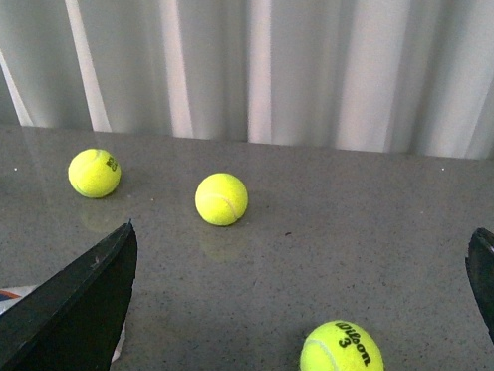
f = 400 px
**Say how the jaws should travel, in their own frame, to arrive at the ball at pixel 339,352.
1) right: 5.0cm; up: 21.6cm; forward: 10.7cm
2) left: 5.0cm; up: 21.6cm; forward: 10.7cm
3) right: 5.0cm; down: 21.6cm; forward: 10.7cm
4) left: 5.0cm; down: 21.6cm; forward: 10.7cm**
3) right: 5.0cm; down: 21.6cm; forward: 10.7cm

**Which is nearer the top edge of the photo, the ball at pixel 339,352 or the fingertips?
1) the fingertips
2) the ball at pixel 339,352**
1) the fingertips

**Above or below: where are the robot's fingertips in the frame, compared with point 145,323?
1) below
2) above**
2) above

